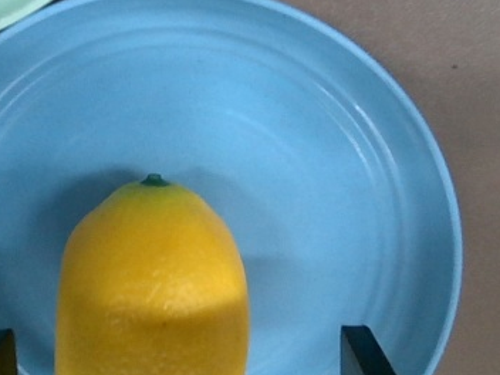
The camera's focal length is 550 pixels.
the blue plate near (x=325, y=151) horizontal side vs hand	right
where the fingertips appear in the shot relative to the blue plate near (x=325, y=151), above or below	below
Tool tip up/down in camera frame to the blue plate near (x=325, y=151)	up
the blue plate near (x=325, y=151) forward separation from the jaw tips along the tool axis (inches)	1.3
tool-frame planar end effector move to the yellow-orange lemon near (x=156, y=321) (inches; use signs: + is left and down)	+0.2, -0.4
